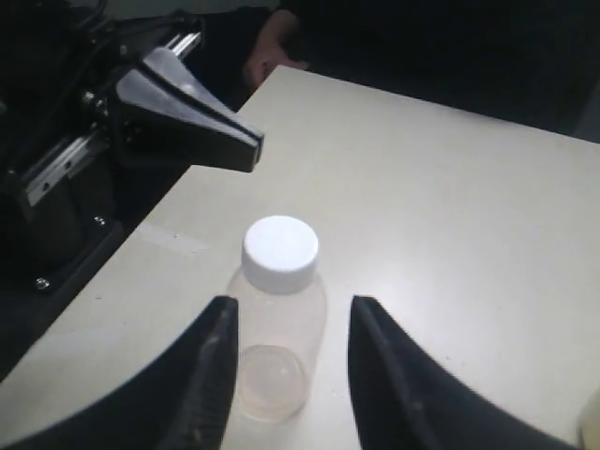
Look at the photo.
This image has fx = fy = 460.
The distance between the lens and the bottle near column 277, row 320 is 239 mm.
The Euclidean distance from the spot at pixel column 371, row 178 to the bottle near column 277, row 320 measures 319 mm.
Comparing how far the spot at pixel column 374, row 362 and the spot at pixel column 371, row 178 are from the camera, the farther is the spot at pixel column 371, row 178.
